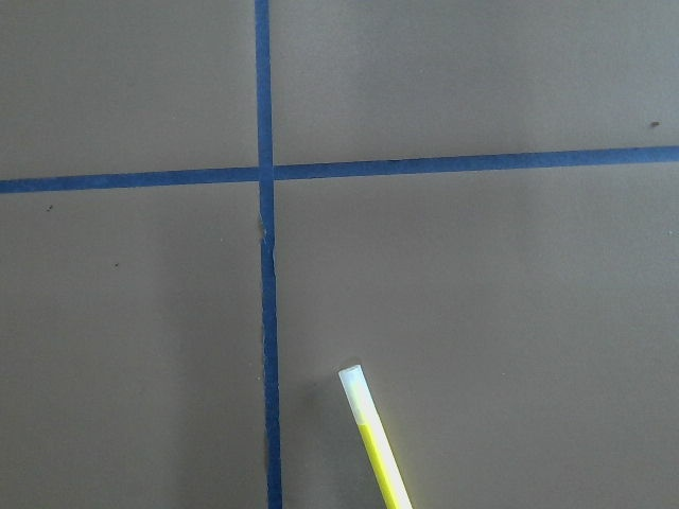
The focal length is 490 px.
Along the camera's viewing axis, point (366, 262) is 0.334 m out.
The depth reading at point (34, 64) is 0.355 m.
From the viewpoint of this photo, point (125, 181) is 0.348 m away.
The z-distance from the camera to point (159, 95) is 0.347 m.
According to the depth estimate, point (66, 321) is 0.351 m from the camera.
